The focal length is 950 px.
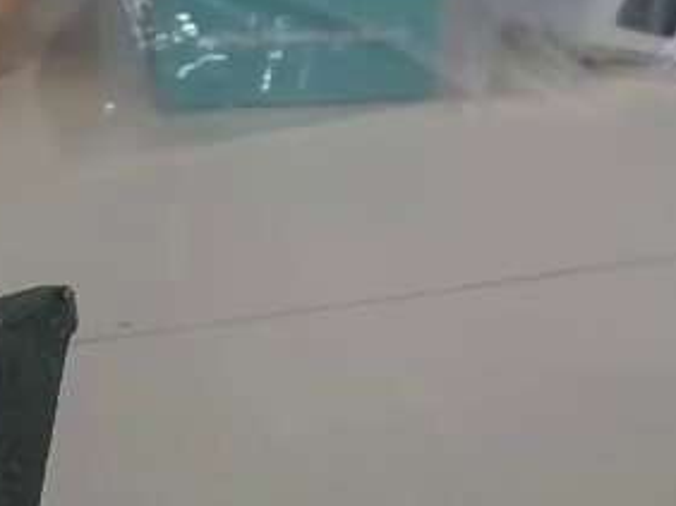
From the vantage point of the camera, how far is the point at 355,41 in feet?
1.360

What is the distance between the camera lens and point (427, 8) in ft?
1.373

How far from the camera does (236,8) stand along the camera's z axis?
39.7 centimetres

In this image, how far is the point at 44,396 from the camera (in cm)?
9.1

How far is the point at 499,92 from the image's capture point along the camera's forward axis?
1.450 ft

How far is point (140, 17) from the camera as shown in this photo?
15.31 inches

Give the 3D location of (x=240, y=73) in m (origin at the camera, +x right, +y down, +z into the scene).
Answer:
(-0.042, -0.078, 0.408)

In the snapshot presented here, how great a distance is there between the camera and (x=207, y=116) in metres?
0.409

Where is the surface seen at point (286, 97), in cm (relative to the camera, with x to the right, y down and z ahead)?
(-2.3, -6.9, 41.6)

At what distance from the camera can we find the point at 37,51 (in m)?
0.430

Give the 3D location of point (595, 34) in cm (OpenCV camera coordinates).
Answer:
(12.4, -10.5, 45.8)

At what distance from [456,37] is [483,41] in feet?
0.044

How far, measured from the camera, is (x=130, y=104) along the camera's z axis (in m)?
0.401

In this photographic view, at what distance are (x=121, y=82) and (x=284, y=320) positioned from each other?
0.162 meters
